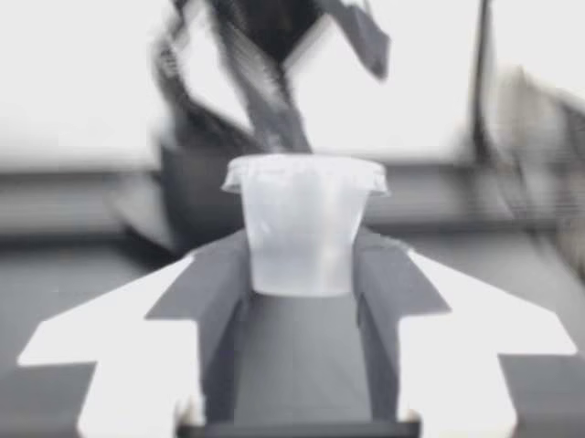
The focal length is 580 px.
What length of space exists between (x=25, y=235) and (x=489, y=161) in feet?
1.838

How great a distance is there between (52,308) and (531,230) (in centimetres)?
45.7

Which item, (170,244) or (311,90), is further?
(311,90)

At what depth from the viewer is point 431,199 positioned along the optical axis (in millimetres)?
682

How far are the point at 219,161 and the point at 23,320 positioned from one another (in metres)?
0.209

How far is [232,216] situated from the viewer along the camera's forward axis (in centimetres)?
54.6

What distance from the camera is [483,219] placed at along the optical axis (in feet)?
1.968

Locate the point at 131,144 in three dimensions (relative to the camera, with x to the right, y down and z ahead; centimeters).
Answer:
(-26.6, -10.6, 86.4)

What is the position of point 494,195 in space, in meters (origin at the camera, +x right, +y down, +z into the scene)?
(0.219, -0.024, 0.696)

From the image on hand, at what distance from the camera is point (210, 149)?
53.3 cm

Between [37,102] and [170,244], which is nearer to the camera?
[170,244]

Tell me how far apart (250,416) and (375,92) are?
0.558 m

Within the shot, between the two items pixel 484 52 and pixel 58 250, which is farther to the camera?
pixel 484 52

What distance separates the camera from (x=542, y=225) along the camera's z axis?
0.602m

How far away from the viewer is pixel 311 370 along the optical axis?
41.4cm

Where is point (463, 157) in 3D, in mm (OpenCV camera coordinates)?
(202, -77, 770)

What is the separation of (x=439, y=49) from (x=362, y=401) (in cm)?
55.8

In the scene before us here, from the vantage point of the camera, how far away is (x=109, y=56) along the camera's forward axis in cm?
80.8

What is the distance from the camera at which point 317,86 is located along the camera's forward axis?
32.26 inches

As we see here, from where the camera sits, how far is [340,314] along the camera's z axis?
47.4 cm

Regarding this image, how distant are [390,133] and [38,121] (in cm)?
50.4
